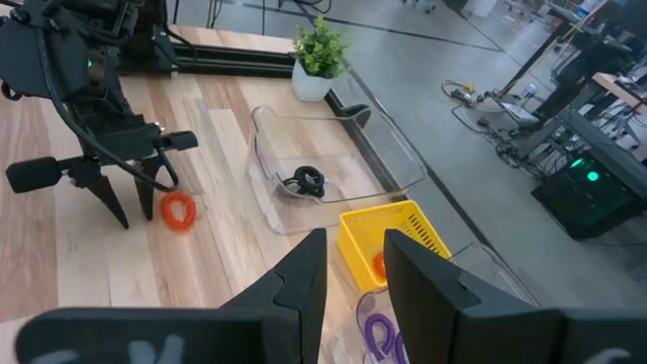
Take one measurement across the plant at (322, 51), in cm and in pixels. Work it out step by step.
Physical size: about 9.6 cm
Opposite edges: (310, 33), (338, 75)
Size in the image = sqrt((338 - 310)^2 + (75 - 33)^2) = 50 px
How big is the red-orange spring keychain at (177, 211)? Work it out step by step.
Physical size: about 4.4 cm
Opposite edges: (161, 211), (196, 211)
Size in the image = 196 - 161 = 35 px
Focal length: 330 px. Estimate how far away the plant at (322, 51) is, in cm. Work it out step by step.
Distance from the camera = focal length * physical size / size in the image = 330 * 9.6 / 50 = 63.4 cm
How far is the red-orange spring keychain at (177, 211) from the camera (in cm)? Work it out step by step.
Distance from the camera = focal length * physical size / size in the image = 330 * 4.4 / 35 = 41.5 cm
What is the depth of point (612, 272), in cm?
229.7
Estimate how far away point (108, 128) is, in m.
0.337
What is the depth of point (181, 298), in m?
0.369
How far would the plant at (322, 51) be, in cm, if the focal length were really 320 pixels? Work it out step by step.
Distance from the camera = focal length * physical size / size in the image = 320 * 9.6 / 50 = 61.4 cm
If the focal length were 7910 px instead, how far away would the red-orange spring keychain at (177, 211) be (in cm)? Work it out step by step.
Distance from the camera = focal length * physical size / size in the image = 7910 * 4.4 / 35 = 994.4 cm
